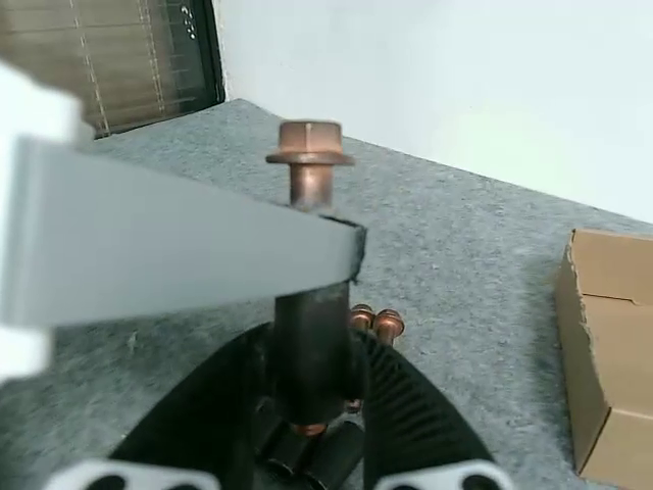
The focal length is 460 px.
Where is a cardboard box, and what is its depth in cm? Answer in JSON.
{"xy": [604, 291], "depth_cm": 32.3}
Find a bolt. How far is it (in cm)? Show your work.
Position in the image: (389, 326)
Opposite edges: (377, 314), (398, 336)
Size in pixels = √((398 − 377)² + (336 − 314)²) = 30 px
Real size ≈ 1.9 cm
Distance from the camera = focal length × real size / size in pixels = 460 × 1.9 / 30 = 29.1 cm
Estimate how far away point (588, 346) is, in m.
0.22
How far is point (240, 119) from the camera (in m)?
0.75
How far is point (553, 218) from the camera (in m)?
0.44
